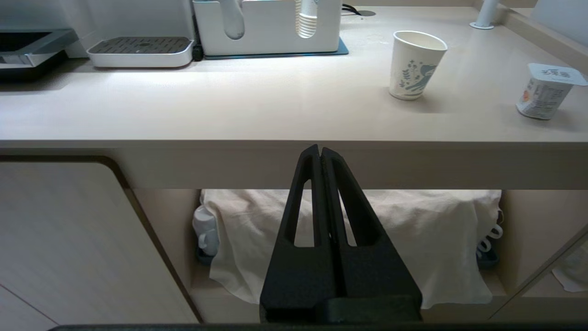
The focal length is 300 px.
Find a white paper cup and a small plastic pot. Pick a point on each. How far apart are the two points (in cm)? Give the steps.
White paper cup: at (415, 65), depth: about 43.8 cm
Small plastic pot: at (544, 89), depth: about 41.3 cm
Difference across the image: about 17.5 cm
Depth difference = 43.8 - 41.3 = 2.5 cm
Total distance = sqrt(difference across the image^2 + depth difference^2) = sqrt(17.5^2 + 2.5^2) = 17.7 cm
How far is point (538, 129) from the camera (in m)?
0.421
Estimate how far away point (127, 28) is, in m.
0.608
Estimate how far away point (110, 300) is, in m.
0.737
